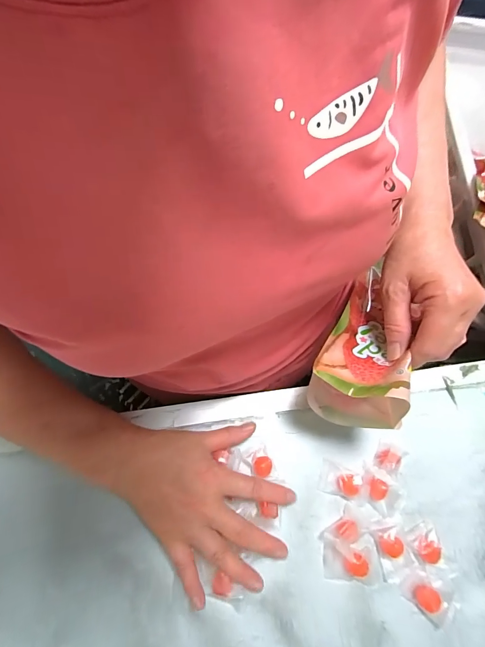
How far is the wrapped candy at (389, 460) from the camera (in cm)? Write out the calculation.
Edge pixels: (394, 443), (382, 470)
Physical span ≈ 3.2 cm
Span in pixels = sqrt((394 - 382)^2 + (470 - 443)^2) = 30 px
Focal length ≈ 340 px
Depth = focal length * physical span / span in pixels = 340 * 3.2 / 30 = 36.3 cm
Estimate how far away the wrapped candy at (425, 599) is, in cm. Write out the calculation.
Edge pixels: (406, 574), (449, 618)
Physical span ≈ 5.8 cm
Span in pixels = sqrt((449 - 406)^2 + (618 - 574)^2) = 62 px
Depth = focal length * physical span / span in pixels = 340 * 5.8 / 62 = 31.8 cm
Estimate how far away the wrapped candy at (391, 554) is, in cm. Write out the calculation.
Edge pixels: (383, 525), (399, 582)
Physical span ≈ 5.9 cm
Span in pixels = sqrt((399 - 383)^2 + (582 - 525)^2) = 59 px
Depth = focal length * physical span / span in pixels = 340 * 5.9 / 59 = 34.0 cm
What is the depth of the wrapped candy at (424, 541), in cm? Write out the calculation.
Edge pixels: (416, 524), (434, 565)
Physical span ≈ 4.5 cm
Span in pixels = sqrt((434 - 416)^2 + (565 - 524)^2) = 45 px
Depth = focal length * physical span / span in pixels = 340 * 4.5 / 45 = 34.0 cm
